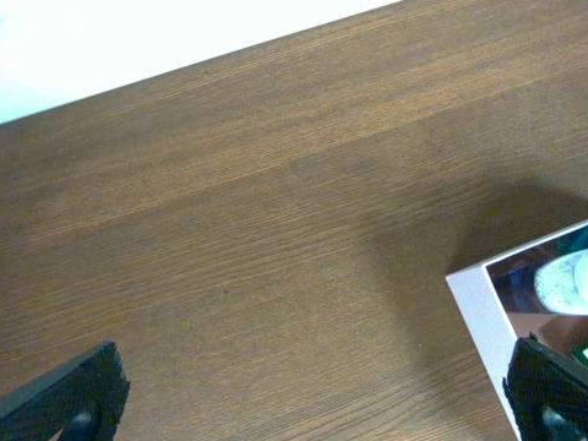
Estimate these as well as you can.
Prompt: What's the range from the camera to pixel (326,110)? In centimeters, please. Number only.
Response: 42.8

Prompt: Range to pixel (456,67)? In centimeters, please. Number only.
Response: 42.8

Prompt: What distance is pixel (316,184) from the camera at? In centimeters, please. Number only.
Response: 41.0

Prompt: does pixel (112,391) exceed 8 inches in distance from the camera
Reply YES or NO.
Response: NO

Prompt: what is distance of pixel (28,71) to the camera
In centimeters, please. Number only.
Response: 40.2

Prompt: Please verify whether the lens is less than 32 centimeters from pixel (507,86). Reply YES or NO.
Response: NO

